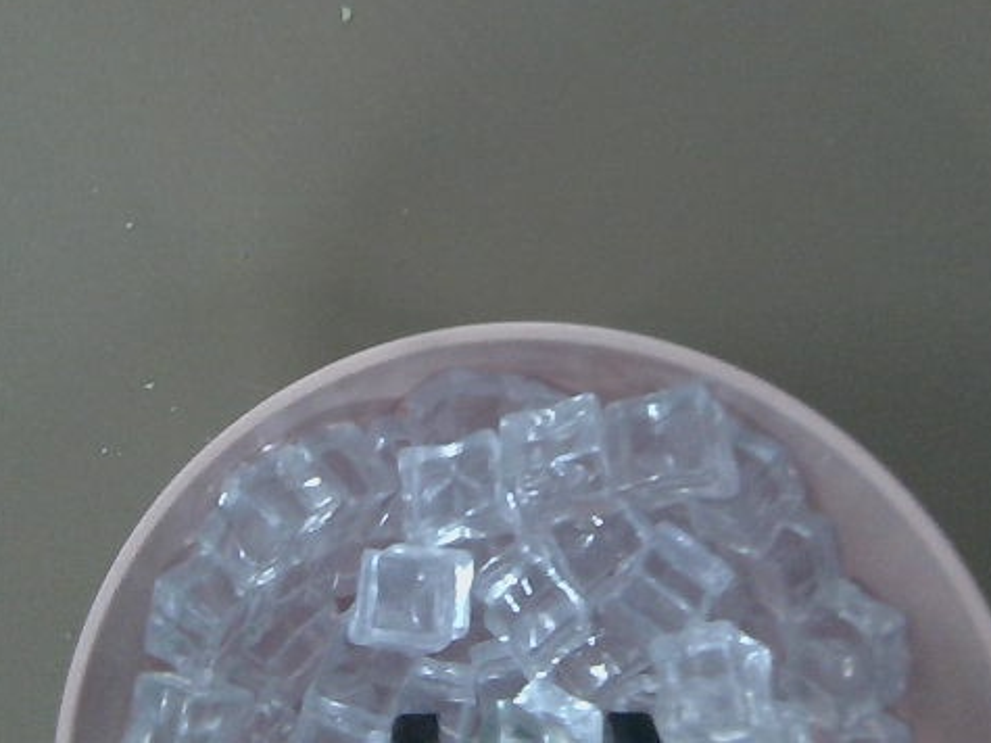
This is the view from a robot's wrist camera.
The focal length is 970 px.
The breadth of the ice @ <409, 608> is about 2.7cm.
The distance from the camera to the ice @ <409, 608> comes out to 23.3cm.
